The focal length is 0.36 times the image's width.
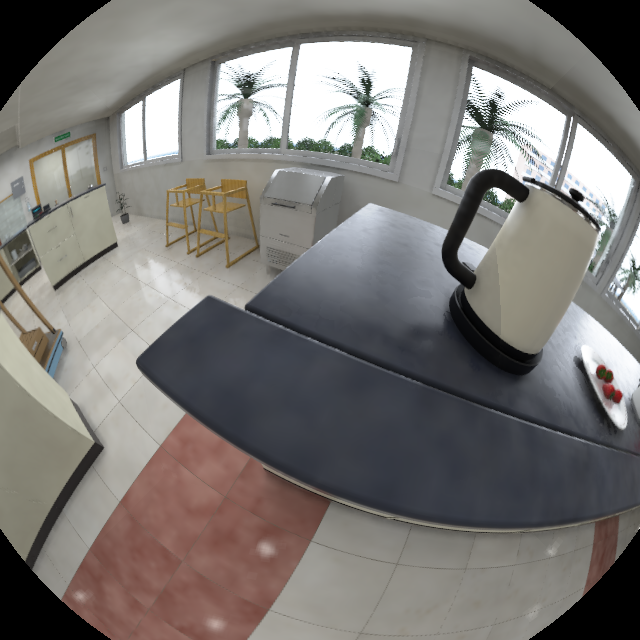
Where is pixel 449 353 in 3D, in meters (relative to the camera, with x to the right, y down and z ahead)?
(0.151, 0.039, 0.237)

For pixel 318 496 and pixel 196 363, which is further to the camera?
pixel 318 496

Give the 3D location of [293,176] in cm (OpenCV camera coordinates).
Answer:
(-20.5, -111.2, 153.8)

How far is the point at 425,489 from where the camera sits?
130mm

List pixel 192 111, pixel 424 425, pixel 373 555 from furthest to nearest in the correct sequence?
pixel 192 111 → pixel 373 555 → pixel 424 425

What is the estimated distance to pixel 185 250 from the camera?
233.0cm

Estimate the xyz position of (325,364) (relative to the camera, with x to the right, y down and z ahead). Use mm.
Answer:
(5, 41, 210)

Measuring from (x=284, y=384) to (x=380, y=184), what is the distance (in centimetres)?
201.5

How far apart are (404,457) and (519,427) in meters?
0.155

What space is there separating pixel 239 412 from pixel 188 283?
212.1cm

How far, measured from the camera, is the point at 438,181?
1452 mm

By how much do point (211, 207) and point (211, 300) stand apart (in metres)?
2.263

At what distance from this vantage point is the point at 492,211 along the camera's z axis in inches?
55.76

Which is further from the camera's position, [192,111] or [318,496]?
[192,111]

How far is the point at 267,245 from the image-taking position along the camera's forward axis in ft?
6.116

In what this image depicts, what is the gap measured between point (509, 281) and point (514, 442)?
0.177m

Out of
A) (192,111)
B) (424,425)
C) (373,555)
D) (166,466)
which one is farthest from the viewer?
(192,111)

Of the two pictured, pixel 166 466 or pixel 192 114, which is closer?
pixel 166 466

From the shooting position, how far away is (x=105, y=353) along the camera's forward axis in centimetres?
119.8

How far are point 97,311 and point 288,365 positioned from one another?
2.447 metres

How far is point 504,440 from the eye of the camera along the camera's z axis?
0.157 m

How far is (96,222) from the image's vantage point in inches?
71.61

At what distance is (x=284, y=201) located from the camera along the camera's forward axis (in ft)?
5.048
